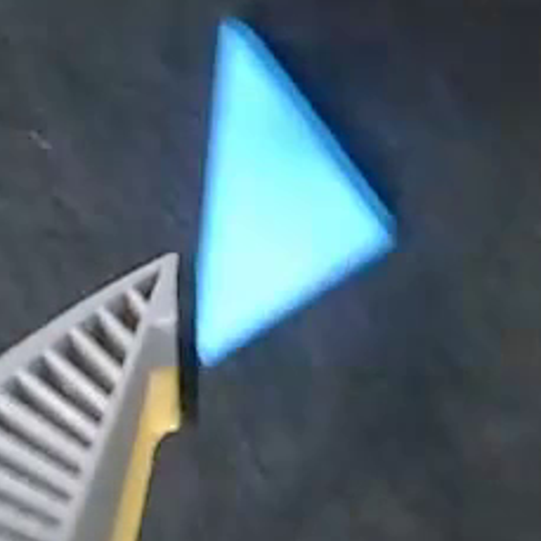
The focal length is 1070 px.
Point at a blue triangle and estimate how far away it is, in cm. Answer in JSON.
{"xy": [291, 220], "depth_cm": 14.5}
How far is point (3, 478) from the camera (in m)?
0.092
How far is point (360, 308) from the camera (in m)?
0.157
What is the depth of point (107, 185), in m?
0.156
